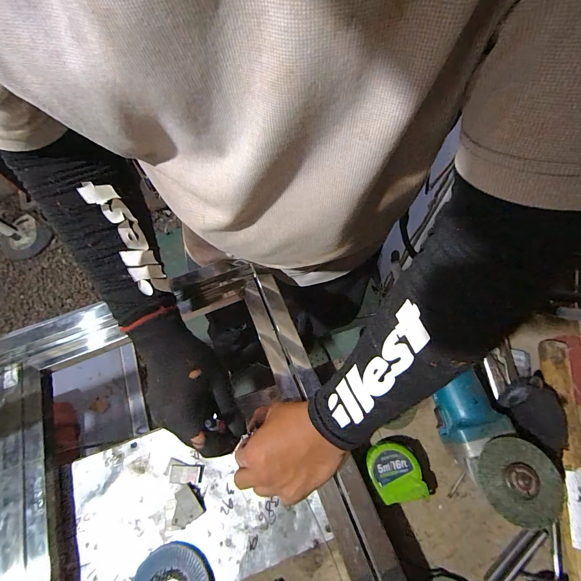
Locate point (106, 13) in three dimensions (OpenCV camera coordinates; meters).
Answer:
(-0.079, -0.118, 0.131)

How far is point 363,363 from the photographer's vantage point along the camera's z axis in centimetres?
27.2

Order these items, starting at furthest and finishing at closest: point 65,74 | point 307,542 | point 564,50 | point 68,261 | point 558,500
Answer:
point 68,261, point 307,542, point 558,500, point 65,74, point 564,50

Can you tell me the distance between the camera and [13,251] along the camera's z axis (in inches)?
60.93

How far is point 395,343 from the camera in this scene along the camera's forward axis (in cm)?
23.9

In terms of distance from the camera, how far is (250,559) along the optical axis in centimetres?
35.5

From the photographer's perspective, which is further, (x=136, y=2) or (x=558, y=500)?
(x=558, y=500)

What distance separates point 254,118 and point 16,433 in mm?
491

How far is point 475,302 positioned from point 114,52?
24.4cm

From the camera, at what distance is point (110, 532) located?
380 mm

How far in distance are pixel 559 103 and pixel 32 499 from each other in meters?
0.584

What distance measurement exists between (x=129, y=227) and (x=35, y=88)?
0.532 ft

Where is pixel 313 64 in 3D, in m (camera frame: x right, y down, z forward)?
(0.010, -0.101, 0.137)

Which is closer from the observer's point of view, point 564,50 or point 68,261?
point 564,50

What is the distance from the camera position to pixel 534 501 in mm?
300

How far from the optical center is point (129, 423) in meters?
1.160

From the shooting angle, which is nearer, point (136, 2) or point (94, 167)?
point (136, 2)

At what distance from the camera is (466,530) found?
0.368 meters

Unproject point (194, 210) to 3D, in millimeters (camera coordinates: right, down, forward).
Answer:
(-95, -80, 305)

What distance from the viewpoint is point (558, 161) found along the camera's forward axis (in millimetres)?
141

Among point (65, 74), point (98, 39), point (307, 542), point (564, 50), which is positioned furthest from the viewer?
point (307, 542)

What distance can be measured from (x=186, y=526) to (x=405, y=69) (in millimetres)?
478

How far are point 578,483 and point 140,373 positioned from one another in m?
1.275
